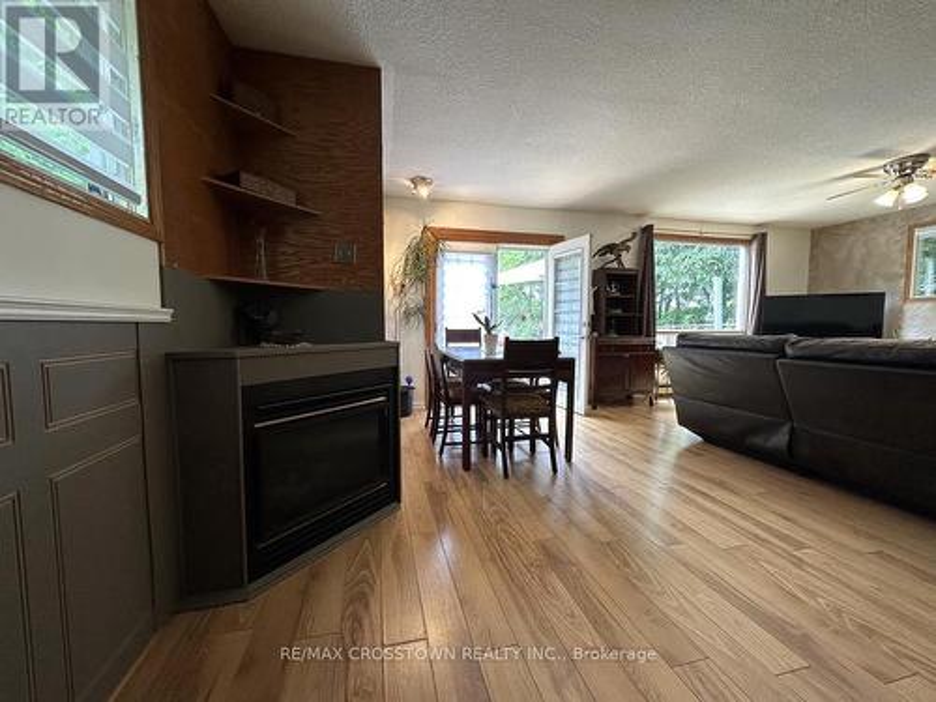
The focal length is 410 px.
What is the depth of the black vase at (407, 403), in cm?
427.3
